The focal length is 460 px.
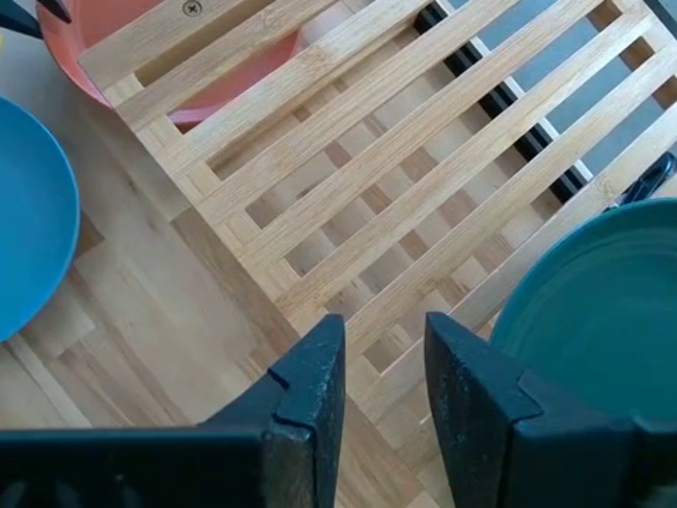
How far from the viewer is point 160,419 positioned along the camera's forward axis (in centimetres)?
33.8

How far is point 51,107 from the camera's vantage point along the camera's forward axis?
360 millimetres

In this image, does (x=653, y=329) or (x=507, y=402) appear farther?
(x=653, y=329)

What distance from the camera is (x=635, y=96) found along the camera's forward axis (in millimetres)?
234

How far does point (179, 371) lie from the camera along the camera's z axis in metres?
0.345

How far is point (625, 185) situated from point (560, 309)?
0.281ft

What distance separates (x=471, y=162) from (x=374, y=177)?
0.048 m

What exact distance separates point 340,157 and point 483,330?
0.222 meters

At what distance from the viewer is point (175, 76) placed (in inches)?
8.03

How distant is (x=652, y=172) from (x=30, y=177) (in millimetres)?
410

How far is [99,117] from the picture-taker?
0.364 m

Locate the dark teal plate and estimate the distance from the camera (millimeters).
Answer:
(646,325), 193 millimeters

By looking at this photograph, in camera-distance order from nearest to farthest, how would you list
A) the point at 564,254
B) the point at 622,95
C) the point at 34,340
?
the point at 564,254
the point at 622,95
the point at 34,340

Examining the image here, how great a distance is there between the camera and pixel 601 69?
0.234 m

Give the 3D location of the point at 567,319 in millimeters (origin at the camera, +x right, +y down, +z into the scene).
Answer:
(96, 27, 189)

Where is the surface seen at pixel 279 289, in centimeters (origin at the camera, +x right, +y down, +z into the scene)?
(-2.5, 1.5, 19.7)

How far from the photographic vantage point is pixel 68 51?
1.119ft

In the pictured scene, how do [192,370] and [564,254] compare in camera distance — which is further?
[192,370]
